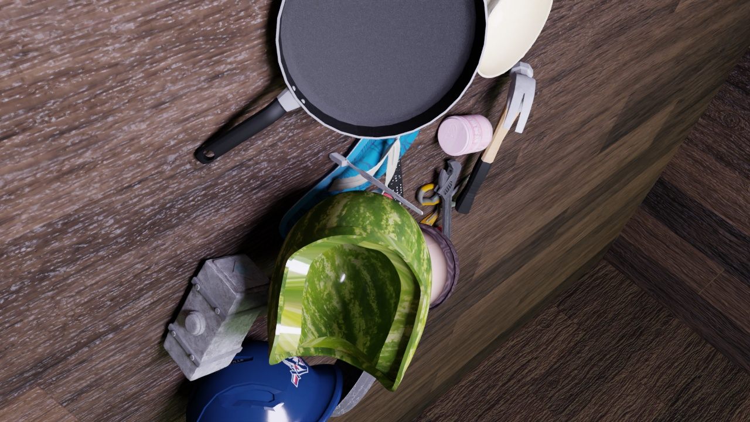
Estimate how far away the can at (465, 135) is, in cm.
92.7
